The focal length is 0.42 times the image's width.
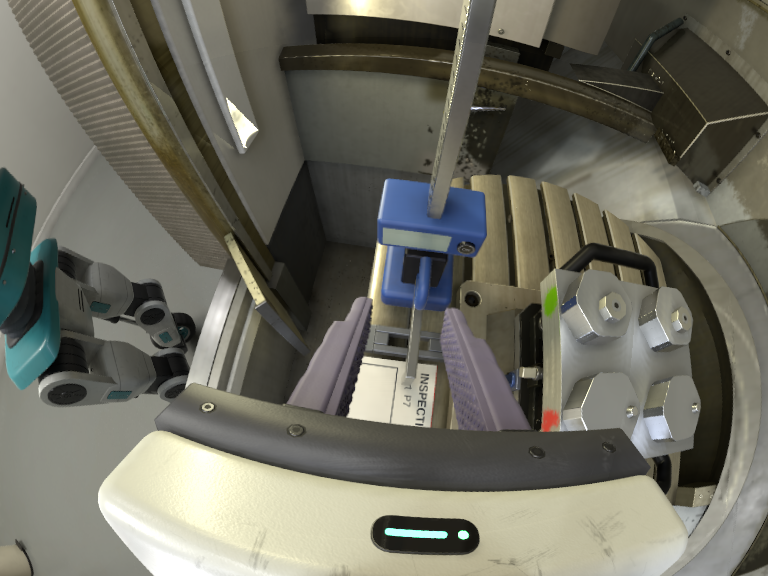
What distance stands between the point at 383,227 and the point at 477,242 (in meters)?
0.08

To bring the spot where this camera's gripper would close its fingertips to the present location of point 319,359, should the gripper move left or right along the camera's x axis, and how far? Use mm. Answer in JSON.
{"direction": "left", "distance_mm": 40}

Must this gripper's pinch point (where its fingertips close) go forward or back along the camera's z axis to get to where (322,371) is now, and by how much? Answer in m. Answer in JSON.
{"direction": "back", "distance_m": 0.093}

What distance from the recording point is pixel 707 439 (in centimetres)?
28.8

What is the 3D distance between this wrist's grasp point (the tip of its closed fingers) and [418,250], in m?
0.10

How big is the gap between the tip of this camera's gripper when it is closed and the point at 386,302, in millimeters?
158

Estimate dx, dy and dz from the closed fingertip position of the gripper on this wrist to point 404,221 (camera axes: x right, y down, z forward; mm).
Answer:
(1, -73, 42)

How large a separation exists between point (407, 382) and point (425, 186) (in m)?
0.19

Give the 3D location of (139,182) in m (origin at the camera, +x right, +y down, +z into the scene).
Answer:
(-0.398, -0.172, 0.394)

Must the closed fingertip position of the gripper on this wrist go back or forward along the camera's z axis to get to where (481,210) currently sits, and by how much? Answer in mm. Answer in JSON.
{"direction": "forward", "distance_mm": 48}

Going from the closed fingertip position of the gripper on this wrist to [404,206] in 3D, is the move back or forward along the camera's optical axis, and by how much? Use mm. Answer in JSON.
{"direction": "forward", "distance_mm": 48}

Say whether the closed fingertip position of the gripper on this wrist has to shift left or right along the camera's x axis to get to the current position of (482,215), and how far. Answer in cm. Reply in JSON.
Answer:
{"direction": "right", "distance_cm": 6.7}

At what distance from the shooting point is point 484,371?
12.4cm

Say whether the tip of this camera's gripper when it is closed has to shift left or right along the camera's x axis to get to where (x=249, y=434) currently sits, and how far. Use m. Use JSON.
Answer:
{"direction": "left", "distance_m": 0.046}

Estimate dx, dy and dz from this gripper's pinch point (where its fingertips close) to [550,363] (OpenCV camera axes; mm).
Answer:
(117, 39, 19)

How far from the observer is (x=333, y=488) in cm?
5.2

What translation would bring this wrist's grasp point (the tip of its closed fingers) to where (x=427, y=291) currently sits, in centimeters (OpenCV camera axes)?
(2.2, -1.8, 6.2)

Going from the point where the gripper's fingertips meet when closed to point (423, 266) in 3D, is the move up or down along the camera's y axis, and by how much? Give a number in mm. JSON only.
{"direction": "up", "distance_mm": 40}

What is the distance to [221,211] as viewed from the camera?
17.23 inches

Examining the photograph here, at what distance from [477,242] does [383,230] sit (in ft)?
0.26
